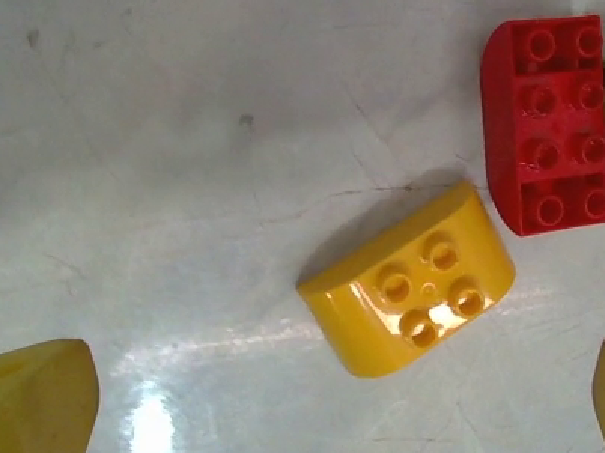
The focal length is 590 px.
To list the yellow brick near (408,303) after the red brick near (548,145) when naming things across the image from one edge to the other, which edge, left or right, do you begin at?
right
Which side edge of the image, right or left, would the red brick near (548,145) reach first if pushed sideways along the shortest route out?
right
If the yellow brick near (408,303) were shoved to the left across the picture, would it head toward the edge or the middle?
the middle
